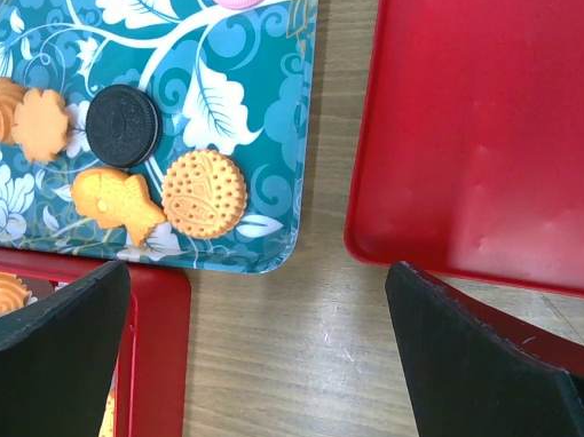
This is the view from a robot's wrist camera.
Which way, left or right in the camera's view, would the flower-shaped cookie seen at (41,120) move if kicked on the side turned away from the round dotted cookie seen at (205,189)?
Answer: right
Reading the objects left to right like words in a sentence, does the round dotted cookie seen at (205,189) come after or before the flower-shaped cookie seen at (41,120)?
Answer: after
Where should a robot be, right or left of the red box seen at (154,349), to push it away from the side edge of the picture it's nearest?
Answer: left
